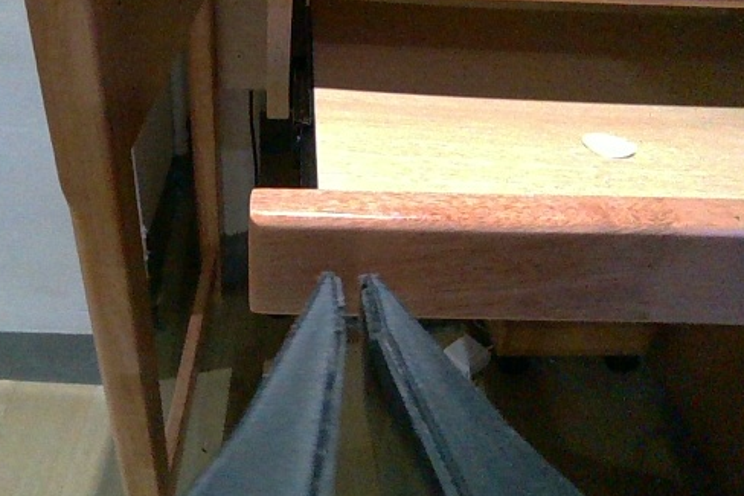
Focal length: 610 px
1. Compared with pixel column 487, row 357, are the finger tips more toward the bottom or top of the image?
top
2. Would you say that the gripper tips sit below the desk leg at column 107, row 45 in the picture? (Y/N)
Y
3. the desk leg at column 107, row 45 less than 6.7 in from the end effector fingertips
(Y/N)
N
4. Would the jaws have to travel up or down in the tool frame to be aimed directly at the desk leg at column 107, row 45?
down
